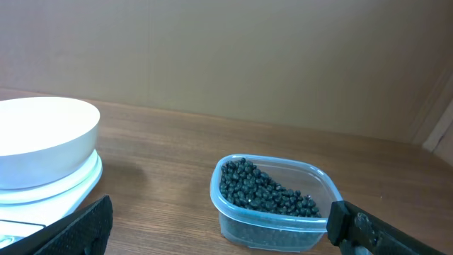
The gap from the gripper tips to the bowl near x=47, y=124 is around 0.392 m.
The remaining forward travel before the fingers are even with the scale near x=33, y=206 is 0.135 m.
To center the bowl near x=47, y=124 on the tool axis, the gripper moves 0.284 m to the left and 0.076 m down.
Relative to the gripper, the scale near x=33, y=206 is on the left.
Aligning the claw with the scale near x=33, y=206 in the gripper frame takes 0.229 m to the left and 0.128 m down.
